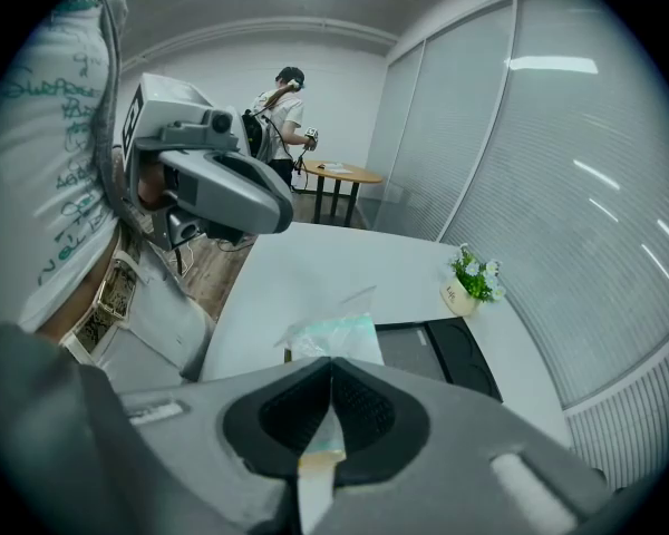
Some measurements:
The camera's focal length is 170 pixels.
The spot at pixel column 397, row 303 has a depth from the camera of 16.8 inches.
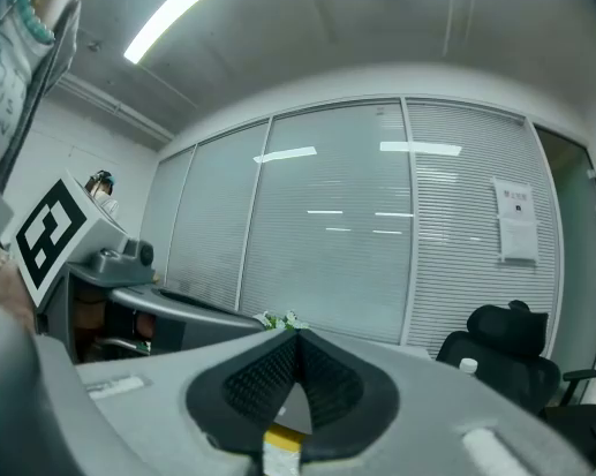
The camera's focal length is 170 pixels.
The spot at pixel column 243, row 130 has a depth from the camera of 62.7 inches.
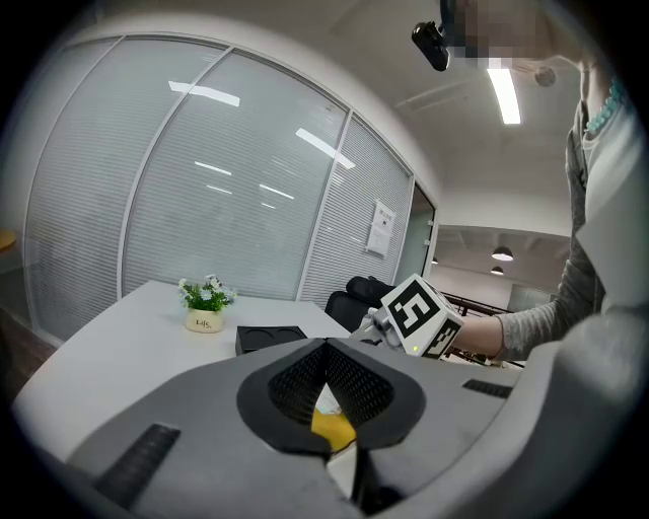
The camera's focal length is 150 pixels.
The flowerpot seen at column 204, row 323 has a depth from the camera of 15.7 inches.
